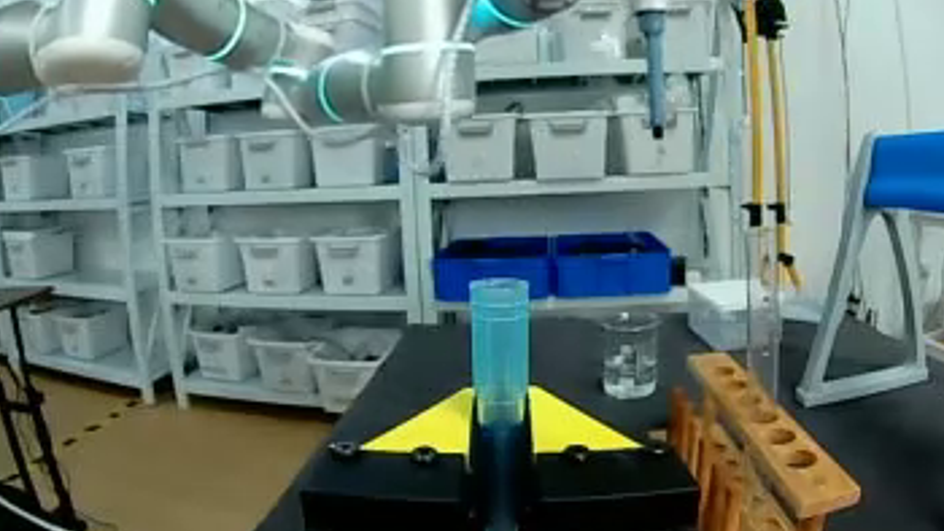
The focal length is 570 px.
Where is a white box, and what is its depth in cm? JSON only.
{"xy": [567, 138], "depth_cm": 193.7}
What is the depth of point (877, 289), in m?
2.502
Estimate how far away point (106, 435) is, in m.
1.754
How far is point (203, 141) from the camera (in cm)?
214.8
